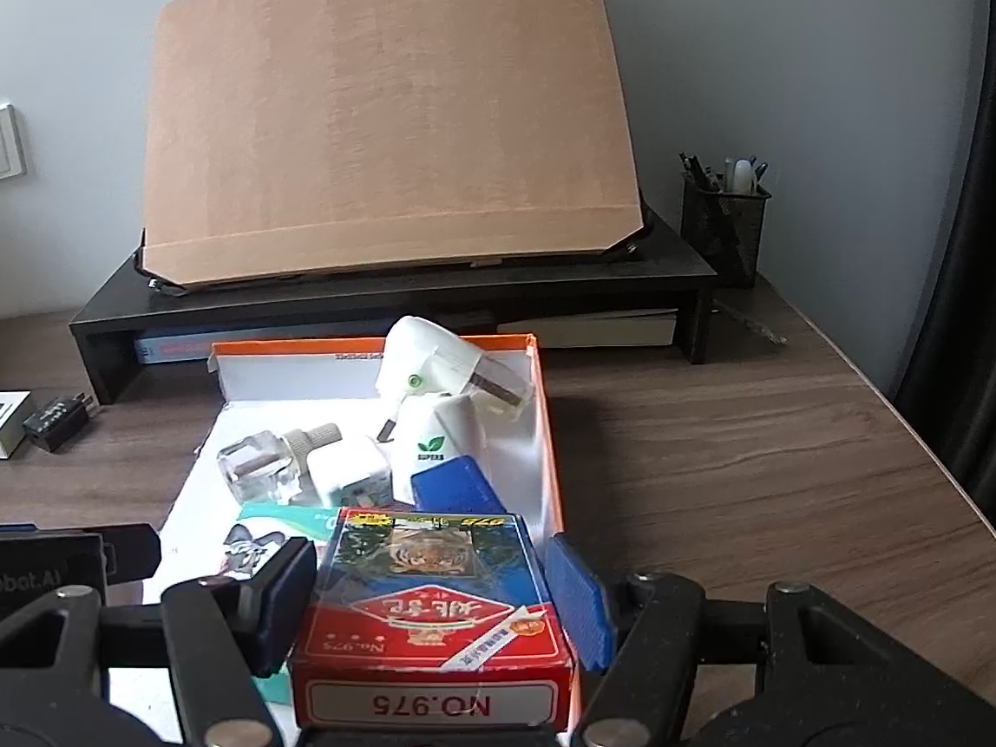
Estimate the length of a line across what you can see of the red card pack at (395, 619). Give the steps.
Physical size ≈ 4.7 cm
Edge pixels: (307, 616), (558, 625)
Size in pixels = √((558 - 307)² + (625 - 616)²) = 251 px
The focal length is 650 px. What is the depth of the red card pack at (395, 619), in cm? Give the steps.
Distance = focal length · physical size / size in pixels = 650 · 4.7 / 251 = 12.2 cm
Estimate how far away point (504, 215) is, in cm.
45.2
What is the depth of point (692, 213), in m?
0.584
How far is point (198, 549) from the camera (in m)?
0.348
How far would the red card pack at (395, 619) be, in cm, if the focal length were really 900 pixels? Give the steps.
Distance = focal length · physical size / size in pixels = 900 · 4.7 / 251 = 16.9 cm
